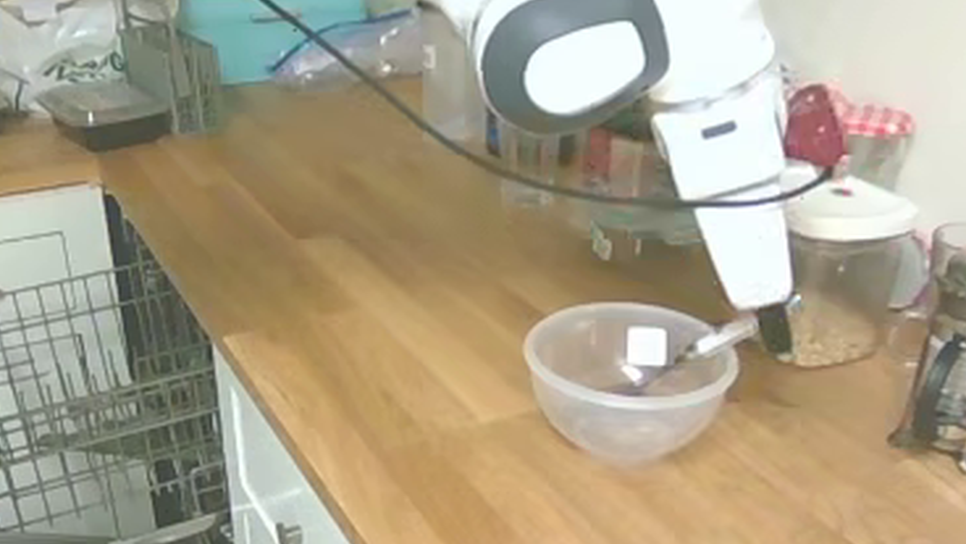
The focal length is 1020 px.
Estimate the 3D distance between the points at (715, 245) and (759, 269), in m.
0.031
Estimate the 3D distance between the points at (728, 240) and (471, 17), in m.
0.214
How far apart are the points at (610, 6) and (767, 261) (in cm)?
17.7
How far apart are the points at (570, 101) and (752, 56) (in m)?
0.113
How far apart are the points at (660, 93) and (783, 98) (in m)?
0.075
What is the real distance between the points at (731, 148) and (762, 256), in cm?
6.7
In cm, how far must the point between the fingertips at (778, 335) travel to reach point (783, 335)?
1.2
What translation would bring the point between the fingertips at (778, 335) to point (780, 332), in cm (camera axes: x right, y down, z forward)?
-0.3, -0.2, -1.4
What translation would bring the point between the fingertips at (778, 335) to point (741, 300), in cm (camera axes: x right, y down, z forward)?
-6.7, -1.7, -12.9
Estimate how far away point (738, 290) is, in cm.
62.6
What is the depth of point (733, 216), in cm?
60.5
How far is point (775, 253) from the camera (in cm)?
60.8
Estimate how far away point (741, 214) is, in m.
0.604
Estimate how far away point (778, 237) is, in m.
0.603
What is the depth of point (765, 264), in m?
0.613
